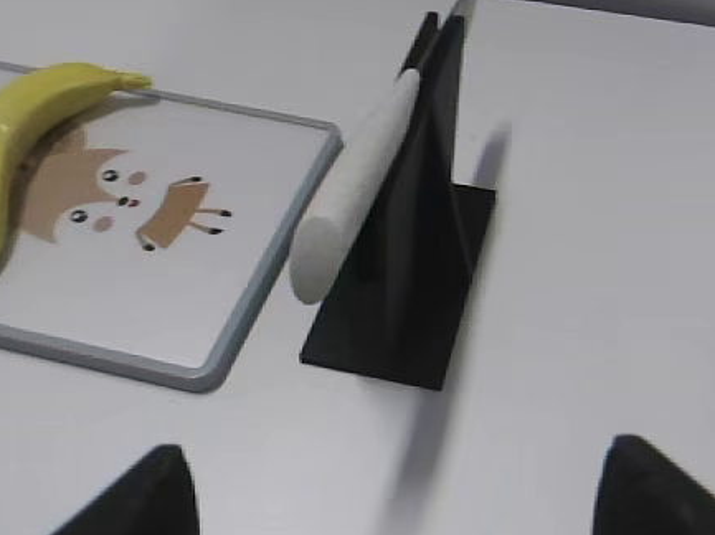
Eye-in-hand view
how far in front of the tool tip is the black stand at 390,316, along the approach Approximately 26.0 cm.
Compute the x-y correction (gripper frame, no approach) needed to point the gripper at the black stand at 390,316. Left 0.1 cm, down 8.0 cm.
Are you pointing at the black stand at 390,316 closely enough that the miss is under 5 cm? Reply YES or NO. NO.
